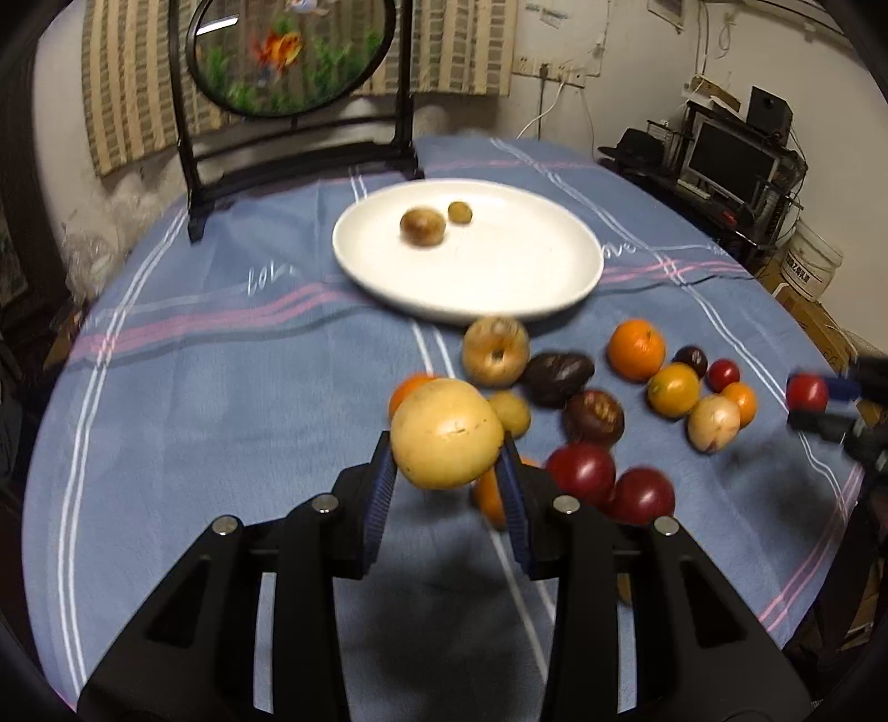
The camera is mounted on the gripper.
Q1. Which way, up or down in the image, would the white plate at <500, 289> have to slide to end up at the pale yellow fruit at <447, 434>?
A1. down

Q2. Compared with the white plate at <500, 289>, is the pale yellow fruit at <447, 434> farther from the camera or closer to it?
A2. closer

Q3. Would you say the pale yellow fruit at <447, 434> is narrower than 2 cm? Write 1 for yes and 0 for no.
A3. 0

